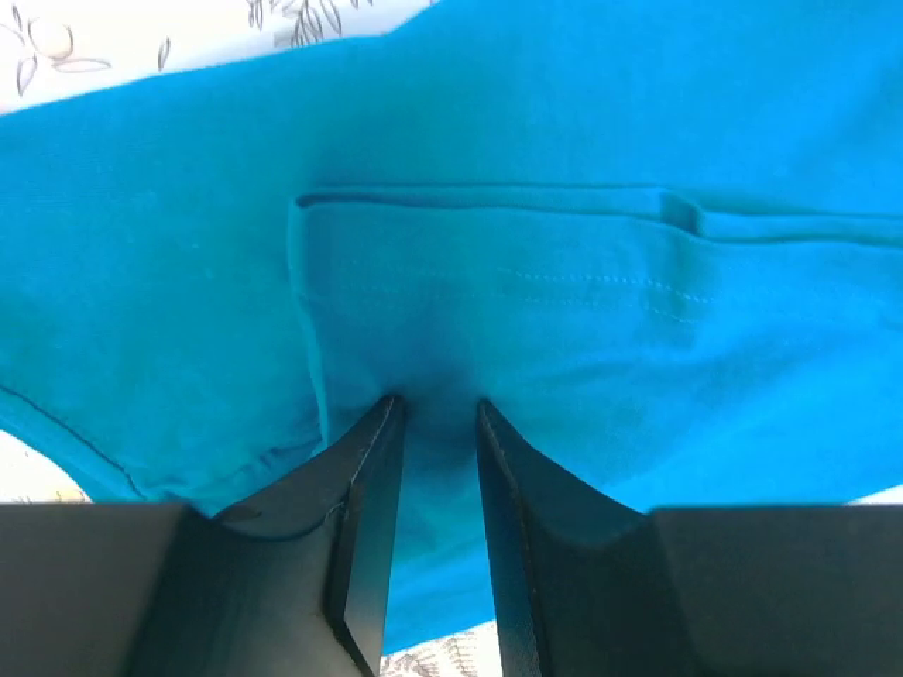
- Relative to the hand, does the teal cloth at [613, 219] fall on the left or right?
- Right
- Robot, how far forward along the approach axis is the teal cloth from your fingertips? Report lengths in cm.
- Around 1.9 cm
